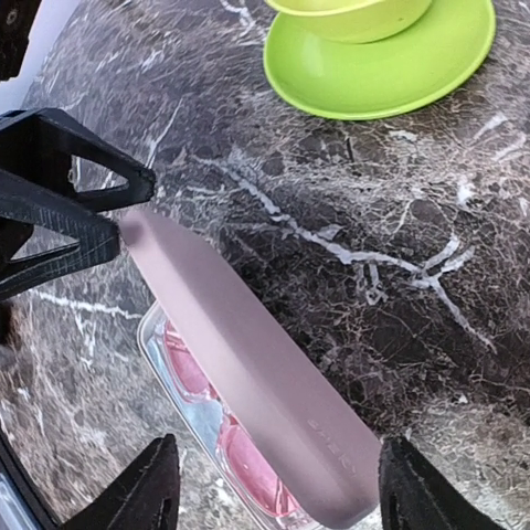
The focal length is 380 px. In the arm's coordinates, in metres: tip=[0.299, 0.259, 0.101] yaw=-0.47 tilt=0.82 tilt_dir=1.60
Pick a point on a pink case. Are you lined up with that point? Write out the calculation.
Pink case: pixel (314, 441)
Going straight down, the gripper lands at: (291, 451)
Gap right in the picture ≈ 0.004 m
Gap up in the picture ≈ 0.003 m
Picture right, in the arm's axes = (cos(yaw), sin(yaw)) = (cos(-0.47), sin(-0.47)) = (0.892, -0.453)
Picture up, in the arm's axes = (-sin(yaw), cos(yaw)) = (0.453, 0.892)
Move = gap right × picture right + gap up × picture up = 0.004 × (0.892, -0.453) + 0.003 × (0.453, 0.892) = (0.005, 0.001) m
Goal = tip + move = (0.299, 0.259) + (0.005, 0.001) = (0.304, 0.260) m
Distance to move = √(0.005² + 0.001²) = 0.005 m
Lined up (within 0.02 m)? 0.005 < 0.02, so yes
